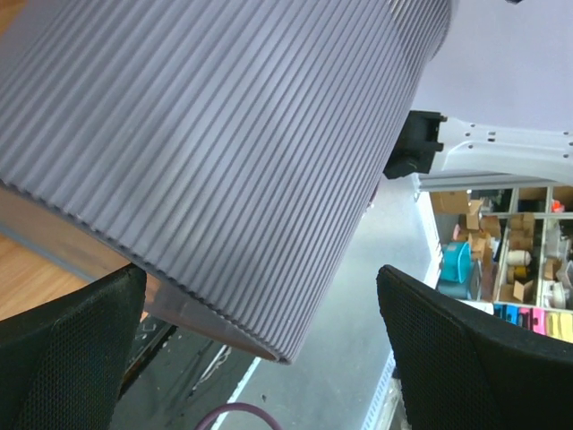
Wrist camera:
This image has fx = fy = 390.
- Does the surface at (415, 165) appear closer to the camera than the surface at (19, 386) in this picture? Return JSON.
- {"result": false}
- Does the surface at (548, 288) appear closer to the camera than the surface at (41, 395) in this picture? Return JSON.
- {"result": false}
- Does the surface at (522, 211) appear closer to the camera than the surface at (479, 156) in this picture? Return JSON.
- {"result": false}
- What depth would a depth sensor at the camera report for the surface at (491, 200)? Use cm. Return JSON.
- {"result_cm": 560.6}
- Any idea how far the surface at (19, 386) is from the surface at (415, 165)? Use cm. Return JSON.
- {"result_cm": 54.8}
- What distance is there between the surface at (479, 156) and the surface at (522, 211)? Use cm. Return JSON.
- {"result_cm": 547.1}
